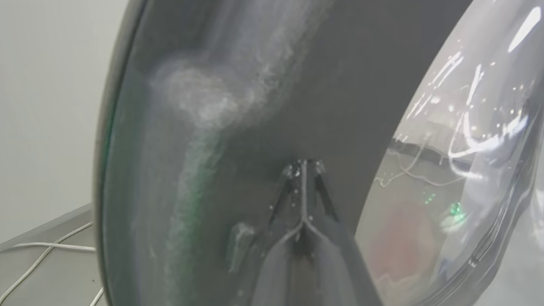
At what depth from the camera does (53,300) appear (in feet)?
2.302

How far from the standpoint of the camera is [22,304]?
0.699 meters

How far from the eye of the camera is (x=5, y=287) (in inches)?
28.85

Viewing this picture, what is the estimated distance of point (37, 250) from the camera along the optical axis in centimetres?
82.0
